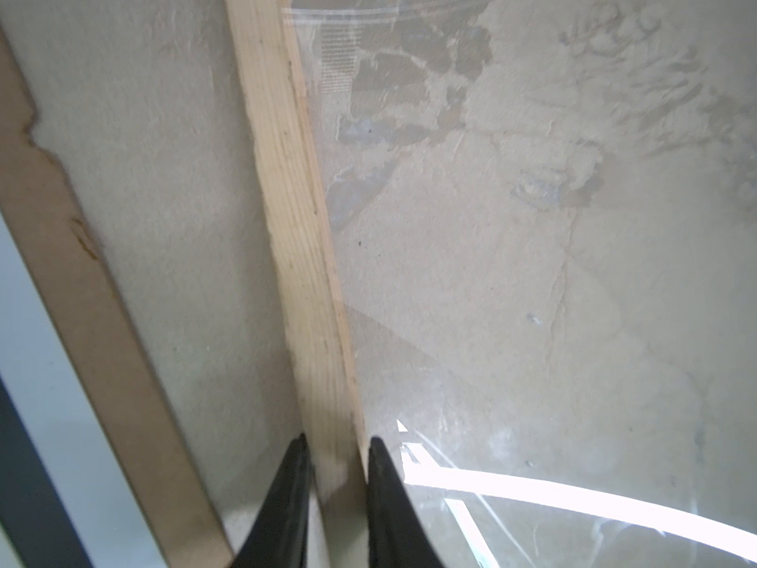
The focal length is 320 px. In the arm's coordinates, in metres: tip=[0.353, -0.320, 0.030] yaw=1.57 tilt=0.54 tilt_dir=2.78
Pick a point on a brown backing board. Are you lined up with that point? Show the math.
Brown backing board: pixel (126, 403)
Spot straight below the gripper: (334, 457)
Gap right in the image: about -0.060 m
Gap up in the image: about 0.016 m
Image right, in the arm's axes = (cos(yaw), sin(yaw)) = (cos(1.57), sin(1.57)) = (0.001, 1.000)
Image up, in the arm's axes = (-sin(yaw), cos(yaw)) = (-1.000, 0.001)
Move = gap right * image right + gap up * image up = -0.060 * (0.001, 1.000) + 0.016 * (-1.000, 0.001) = (-0.016, -0.060) m
New position = tip + move = (0.353, -0.320) + (-0.016, -0.060) = (0.337, -0.380) m
Length of the move = sqrt((-0.016)^2 + (-0.060)^2) = 0.062 m
Lined up (within 0.02 m)? 0.062 >= 0.02, so no
